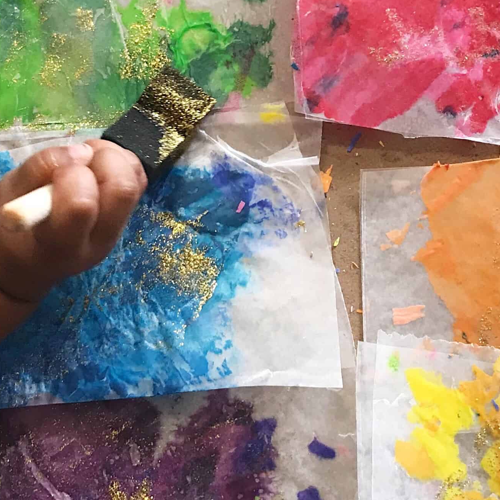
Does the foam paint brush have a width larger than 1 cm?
yes
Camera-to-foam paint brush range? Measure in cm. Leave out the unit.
35.1
